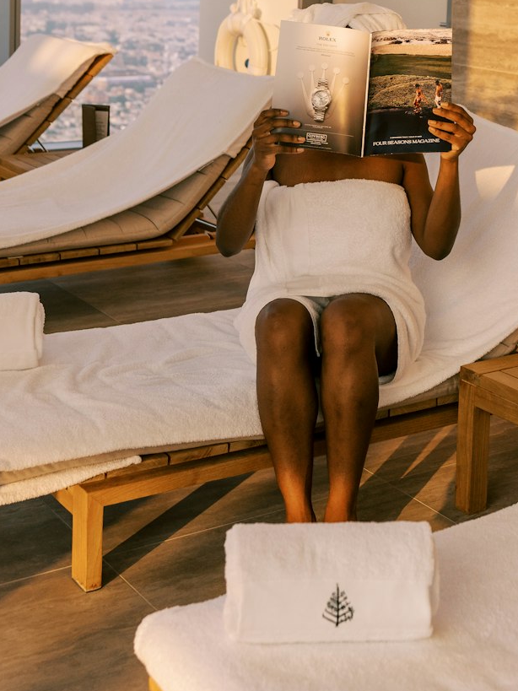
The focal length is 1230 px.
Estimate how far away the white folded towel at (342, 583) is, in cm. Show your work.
Opposite edges: (226, 584), (435, 581)
True span ≈ 27.6 cm
Span in the image = √((435 − 226)² + (584 − 581)²) = 209 px
Depth = focal length × true span ÷ span in the image = 1230 × 27.6 ÷ 209 = 162.4 cm
